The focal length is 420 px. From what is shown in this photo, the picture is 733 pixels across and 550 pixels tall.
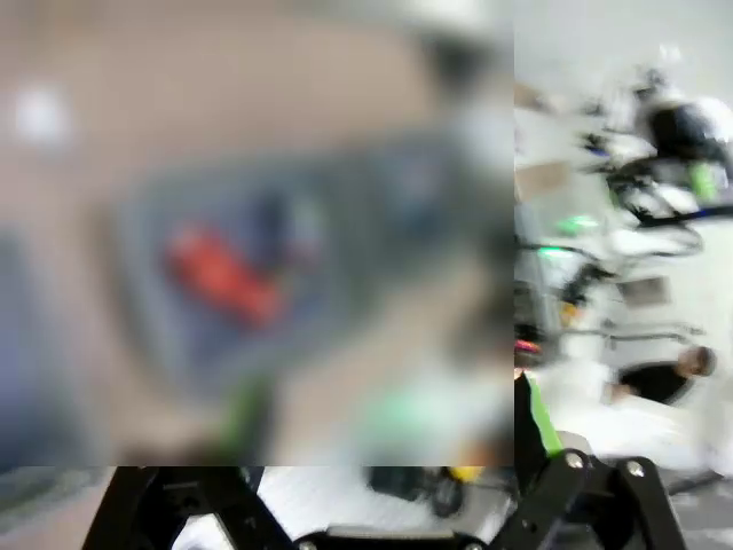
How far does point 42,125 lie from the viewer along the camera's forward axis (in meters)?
0.298

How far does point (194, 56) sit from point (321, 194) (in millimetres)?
254

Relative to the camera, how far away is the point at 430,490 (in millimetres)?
908

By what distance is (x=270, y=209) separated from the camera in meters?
0.502

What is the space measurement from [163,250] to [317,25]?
18.54 inches

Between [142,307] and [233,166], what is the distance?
202mm

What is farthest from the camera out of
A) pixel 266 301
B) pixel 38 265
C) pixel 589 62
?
pixel 589 62

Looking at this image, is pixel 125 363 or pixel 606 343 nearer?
pixel 125 363

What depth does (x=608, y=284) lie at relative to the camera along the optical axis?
2571 millimetres

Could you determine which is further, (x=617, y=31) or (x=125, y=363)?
(x=617, y=31)

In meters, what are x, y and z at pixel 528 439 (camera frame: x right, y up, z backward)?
(0.047, -0.048, -0.114)

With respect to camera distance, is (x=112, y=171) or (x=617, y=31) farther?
(x=617, y=31)

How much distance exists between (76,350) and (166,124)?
0.261 meters

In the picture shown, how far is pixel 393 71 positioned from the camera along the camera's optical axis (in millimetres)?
761

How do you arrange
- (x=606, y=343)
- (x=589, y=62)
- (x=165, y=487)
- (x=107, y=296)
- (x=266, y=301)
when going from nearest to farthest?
(x=165, y=487), (x=107, y=296), (x=266, y=301), (x=606, y=343), (x=589, y=62)

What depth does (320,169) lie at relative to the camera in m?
0.555

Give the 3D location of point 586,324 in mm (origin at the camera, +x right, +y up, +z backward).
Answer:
(1197, -246, -2098)

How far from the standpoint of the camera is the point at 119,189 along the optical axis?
1.199 ft

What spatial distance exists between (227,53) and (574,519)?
1.917 feet

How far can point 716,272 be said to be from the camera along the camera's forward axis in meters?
2.475

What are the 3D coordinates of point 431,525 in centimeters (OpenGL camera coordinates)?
(14.9, -60.7, -90.6)

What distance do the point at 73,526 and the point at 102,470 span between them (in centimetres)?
10.6

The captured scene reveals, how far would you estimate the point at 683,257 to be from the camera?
263.2cm
